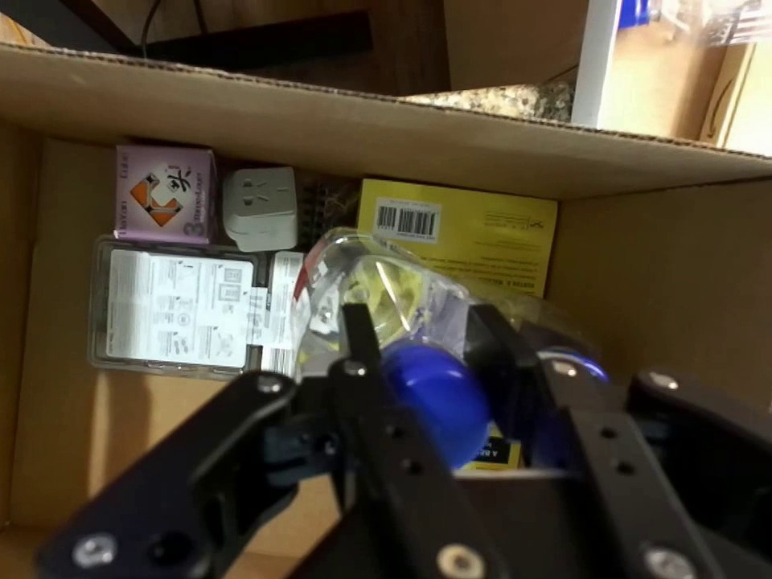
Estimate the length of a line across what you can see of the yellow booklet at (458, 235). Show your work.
Physical size ≈ 13.8 cm
Edge pixels: (358, 220), (550, 249)
Size in pixels = sqrt((550 - 358)^2 + (249 - 220)^2) = 194 px
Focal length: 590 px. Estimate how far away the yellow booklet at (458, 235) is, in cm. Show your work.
Distance = focal length * physical size / size in pixels = 590 * 13.8 / 194 = 42.0 cm
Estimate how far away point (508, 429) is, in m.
0.140
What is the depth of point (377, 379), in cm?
12.3
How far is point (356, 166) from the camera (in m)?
0.379
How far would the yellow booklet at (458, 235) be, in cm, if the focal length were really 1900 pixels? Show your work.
Distance = focal length * physical size / size in pixels = 1900 * 13.8 / 194 = 135.2 cm
